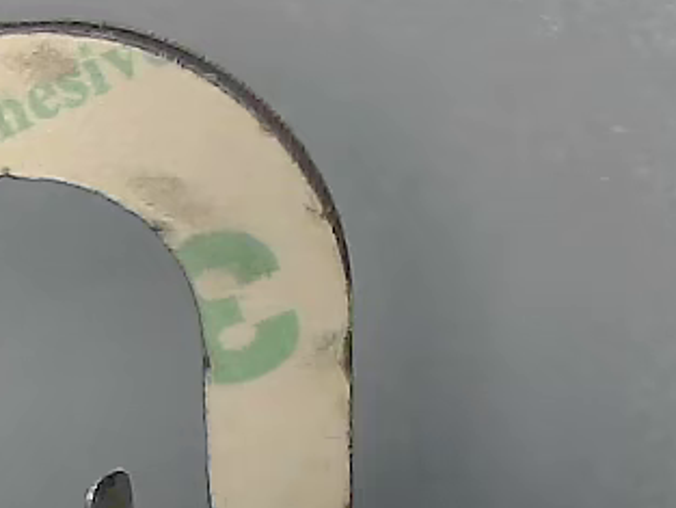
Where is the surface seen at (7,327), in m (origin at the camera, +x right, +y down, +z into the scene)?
(-0.044, 0.009, 0.195)

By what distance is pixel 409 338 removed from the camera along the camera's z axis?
0.18m

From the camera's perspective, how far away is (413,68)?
0.559ft

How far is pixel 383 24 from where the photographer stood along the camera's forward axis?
16.9cm

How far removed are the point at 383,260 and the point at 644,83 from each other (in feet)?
0.13

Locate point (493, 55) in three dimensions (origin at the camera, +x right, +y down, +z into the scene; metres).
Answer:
(0.018, -0.023, 0.168)

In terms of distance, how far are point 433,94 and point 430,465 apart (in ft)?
0.17

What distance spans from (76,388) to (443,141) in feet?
0.20

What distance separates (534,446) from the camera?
0.19 meters

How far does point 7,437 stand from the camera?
0.20 metres

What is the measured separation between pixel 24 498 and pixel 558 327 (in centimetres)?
8.0

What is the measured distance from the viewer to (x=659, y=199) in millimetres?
172

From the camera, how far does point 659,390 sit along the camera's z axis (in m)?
0.18

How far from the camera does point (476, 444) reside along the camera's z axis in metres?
0.19

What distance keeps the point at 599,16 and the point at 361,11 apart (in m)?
0.03

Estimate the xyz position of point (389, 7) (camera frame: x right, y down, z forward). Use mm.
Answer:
(6, -28, 168)

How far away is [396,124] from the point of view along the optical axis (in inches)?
6.83
